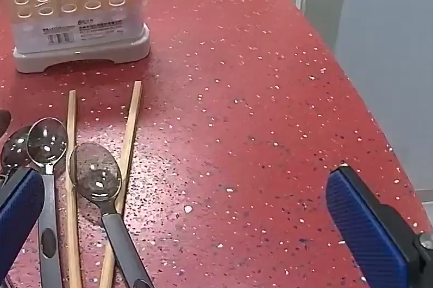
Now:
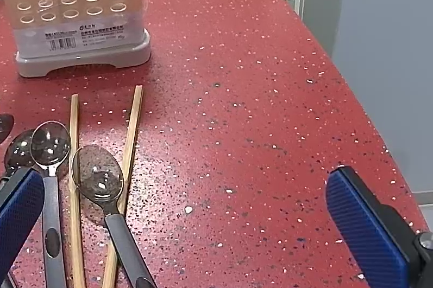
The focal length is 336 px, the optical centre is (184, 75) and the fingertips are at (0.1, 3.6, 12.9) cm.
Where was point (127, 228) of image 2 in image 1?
[125, 228]
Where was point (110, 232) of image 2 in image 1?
[107, 233]
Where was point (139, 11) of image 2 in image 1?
[138, 5]
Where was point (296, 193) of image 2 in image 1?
[298, 192]
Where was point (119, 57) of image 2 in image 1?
[118, 52]
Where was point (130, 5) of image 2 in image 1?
out of view
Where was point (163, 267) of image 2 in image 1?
[162, 269]
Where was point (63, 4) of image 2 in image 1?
out of view
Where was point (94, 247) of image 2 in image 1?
[91, 248]
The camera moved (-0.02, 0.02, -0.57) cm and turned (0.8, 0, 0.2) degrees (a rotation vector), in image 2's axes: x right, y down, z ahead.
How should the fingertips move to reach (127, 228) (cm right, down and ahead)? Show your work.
Match in image 1: (125, 228)
Lens distortion: too large to triangulate
Depth ≈ 16.8 cm
Right of the camera ≈ -3.1 cm
Down from the camera ≈ 8.4 cm
From the fingertips = (right, down, depth) − fingertips = (-3.1, 8.4, 16.8) − (0.1, 3.6, 12.9) = (-3.2, 4.8, 3.9) cm
Between the fingers? no
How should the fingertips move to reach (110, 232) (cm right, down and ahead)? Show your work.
Match in image 1: (107, 233)
Lens distortion: too large to triangulate
Depth ≈ 16.5 cm
Right of the camera ≈ -4.1 cm
Down from the camera ≈ 8.6 cm
From the fingertips = (right, down, depth) − fingertips = (-4.1, 8.6, 16.5) − (0.1, 3.6, 12.9) = (-4.2, 5.0, 3.6) cm
Between the fingers? no
